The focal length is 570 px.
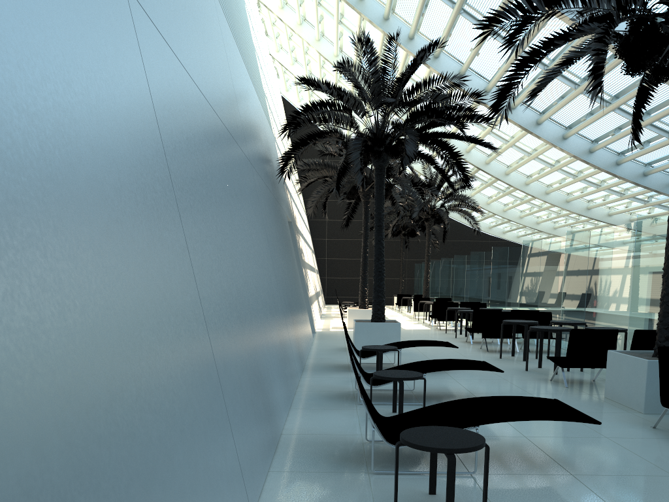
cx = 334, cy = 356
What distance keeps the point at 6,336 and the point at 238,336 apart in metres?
3.09

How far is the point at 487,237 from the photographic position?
36854mm

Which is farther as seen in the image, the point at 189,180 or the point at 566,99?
the point at 566,99

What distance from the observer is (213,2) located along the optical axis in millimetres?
7805

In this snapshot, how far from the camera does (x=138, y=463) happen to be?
2058 millimetres

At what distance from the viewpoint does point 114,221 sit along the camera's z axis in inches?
91.3

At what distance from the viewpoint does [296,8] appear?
21.9 meters

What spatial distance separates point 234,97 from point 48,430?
24.7 ft

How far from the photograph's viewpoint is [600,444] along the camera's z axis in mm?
5457

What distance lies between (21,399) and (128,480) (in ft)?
2.00

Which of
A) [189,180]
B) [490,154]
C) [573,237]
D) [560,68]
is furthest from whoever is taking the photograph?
[490,154]

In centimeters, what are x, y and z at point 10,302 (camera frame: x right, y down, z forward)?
(-83, -14, 146)

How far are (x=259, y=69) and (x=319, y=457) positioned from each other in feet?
48.2

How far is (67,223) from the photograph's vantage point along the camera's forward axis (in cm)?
188

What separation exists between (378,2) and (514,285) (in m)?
9.68

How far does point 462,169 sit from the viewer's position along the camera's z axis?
12.1 m

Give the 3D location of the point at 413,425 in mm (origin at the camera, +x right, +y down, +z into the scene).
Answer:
(684, 592, 4905)

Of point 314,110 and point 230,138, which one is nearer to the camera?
point 230,138

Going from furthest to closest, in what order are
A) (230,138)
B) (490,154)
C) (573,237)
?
(490,154)
(573,237)
(230,138)

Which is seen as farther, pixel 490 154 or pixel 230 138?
pixel 490 154

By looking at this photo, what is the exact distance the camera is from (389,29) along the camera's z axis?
17.6m

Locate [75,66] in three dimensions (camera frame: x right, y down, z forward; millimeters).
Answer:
(-1021, -1142, 2244)

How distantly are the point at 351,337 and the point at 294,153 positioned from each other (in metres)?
5.37
